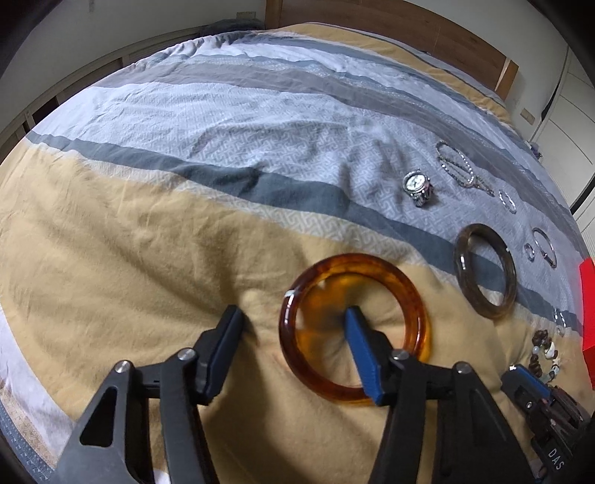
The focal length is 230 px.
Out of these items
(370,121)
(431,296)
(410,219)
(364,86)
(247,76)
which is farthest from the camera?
(364,86)

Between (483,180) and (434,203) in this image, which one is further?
(483,180)

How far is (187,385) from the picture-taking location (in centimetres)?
5.8

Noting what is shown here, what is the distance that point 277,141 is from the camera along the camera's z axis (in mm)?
171

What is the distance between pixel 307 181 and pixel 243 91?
195 mm

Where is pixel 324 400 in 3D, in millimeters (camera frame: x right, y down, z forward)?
(13, 63, 81)

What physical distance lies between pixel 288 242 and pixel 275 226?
13 millimetres

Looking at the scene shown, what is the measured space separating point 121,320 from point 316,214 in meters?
0.126

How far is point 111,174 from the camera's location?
0.136m

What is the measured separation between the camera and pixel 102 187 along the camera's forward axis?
12.8cm

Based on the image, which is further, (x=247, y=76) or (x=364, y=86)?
(x=364, y=86)

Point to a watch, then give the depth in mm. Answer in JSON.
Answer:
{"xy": [418, 185], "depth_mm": 161}

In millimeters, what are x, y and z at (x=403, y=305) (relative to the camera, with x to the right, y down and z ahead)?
(58, 29, 109)

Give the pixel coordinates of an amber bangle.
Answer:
(415,310)

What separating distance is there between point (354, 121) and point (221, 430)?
0.271m

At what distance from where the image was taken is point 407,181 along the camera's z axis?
0.546 feet

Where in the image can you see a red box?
(587, 319)

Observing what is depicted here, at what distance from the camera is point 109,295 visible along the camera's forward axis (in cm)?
9.3

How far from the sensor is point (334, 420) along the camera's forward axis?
77 mm

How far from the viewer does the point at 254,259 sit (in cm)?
11.5
